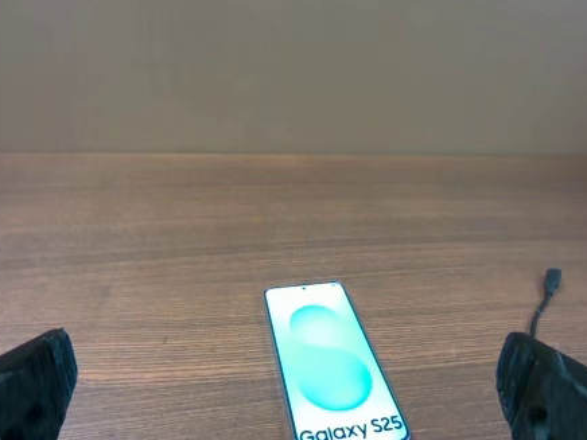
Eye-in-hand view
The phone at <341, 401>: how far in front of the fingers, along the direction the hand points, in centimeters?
12.1

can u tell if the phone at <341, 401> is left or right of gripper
right

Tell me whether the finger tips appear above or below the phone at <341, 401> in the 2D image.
above

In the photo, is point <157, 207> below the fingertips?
no

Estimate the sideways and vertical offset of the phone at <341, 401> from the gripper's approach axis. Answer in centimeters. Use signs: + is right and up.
(3.1, -16.5)

